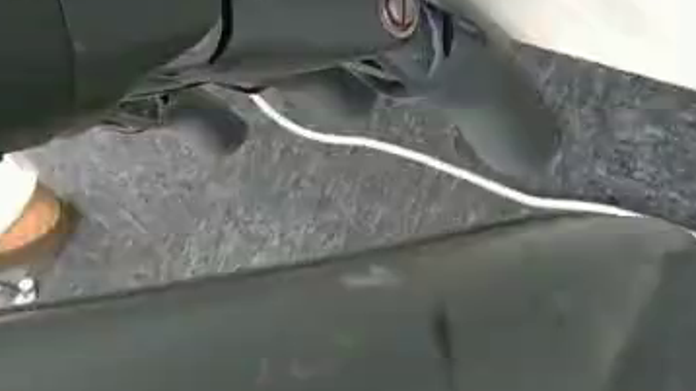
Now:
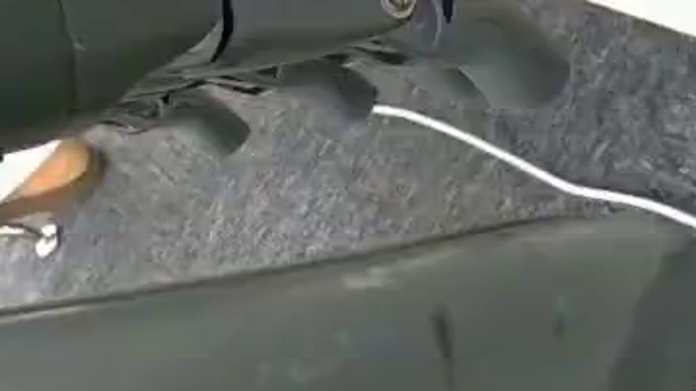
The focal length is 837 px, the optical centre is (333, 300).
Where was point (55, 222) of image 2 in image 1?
[31, 276]
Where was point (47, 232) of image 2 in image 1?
[24, 287]
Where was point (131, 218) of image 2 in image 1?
[106, 265]
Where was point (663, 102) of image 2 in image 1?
[611, 110]
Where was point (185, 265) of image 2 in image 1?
hidden
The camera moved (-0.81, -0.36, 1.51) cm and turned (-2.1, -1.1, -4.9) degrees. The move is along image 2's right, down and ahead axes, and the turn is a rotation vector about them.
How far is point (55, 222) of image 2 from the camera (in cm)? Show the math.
Match in image 1: (31, 276)
Lens distortion: small
Without the rotation = (31, 276) rotated by (2.1, 1.1, 4.9) degrees = (53, 221)
Shift in x = 53 − 55 = -2 px, too small to triangulate
Estimated depth ≈ 113.8 cm
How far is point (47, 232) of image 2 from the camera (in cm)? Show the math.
Match in image 1: (24, 287)
Lens distortion: small
Without the rotation = (24, 287) rotated by (2.1, 1.1, 4.9) degrees = (45, 231)
Shift in x = 45 − 47 = -2 px, too small to triangulate
Estimated depth ≈ 113.9 cm
